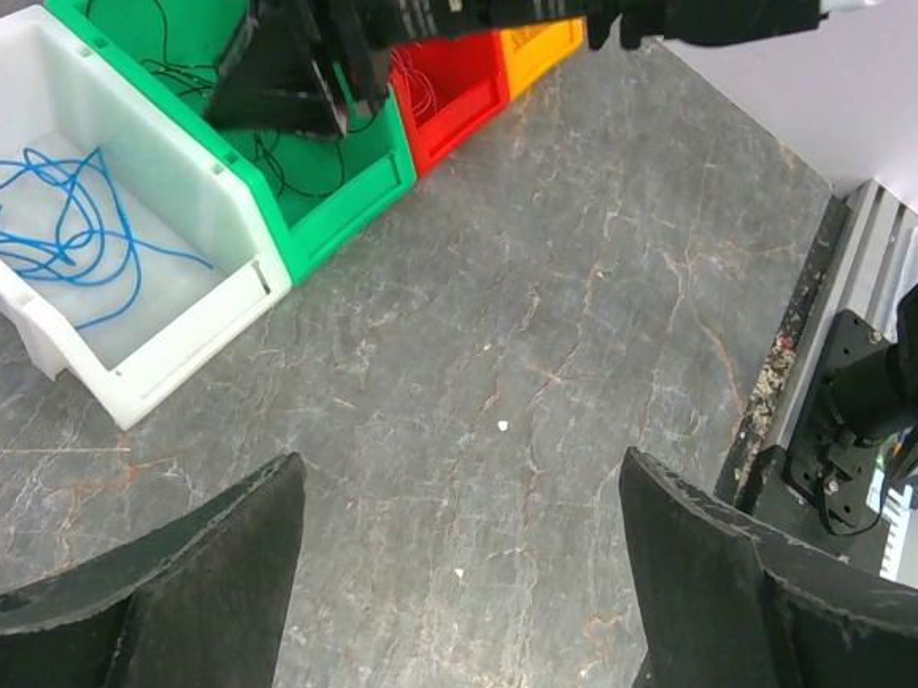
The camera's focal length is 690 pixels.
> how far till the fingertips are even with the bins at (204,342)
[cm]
Looks like 16.1 cm.
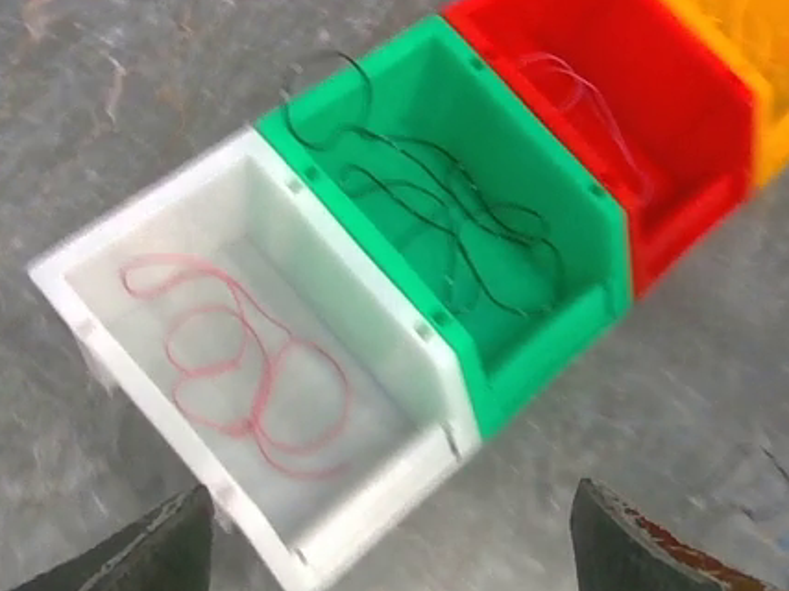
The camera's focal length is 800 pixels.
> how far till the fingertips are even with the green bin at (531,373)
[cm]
Looks like 19.0 cm.
